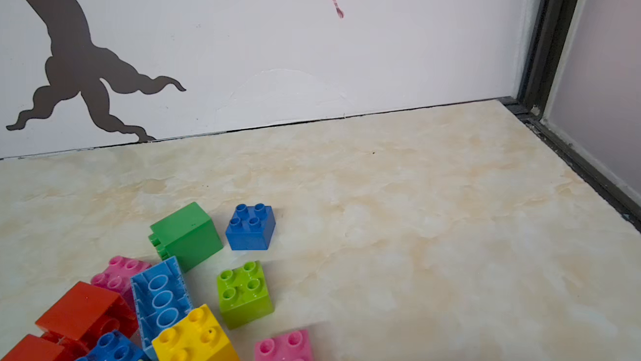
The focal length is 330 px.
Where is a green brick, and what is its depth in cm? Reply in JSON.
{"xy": [183, 236], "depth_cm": 25.3}
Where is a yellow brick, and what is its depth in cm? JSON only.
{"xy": [193, 346], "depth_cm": 17.9}
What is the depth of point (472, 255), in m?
0.255
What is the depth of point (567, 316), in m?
0.210
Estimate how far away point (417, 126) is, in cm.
41.4
